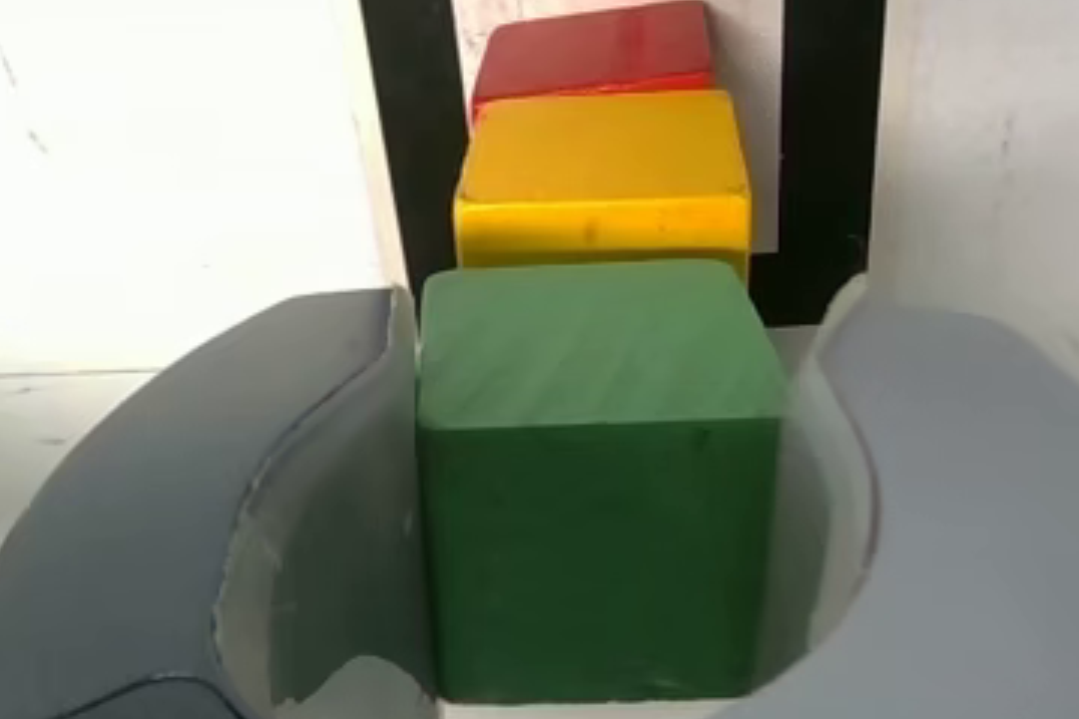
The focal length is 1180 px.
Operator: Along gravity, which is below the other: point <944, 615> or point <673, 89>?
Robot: point <673, 89>
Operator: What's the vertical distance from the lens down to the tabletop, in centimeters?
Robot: 22.8 cm
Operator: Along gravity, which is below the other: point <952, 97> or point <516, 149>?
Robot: point <952, 97>
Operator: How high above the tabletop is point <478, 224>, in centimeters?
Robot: 8.0 cm
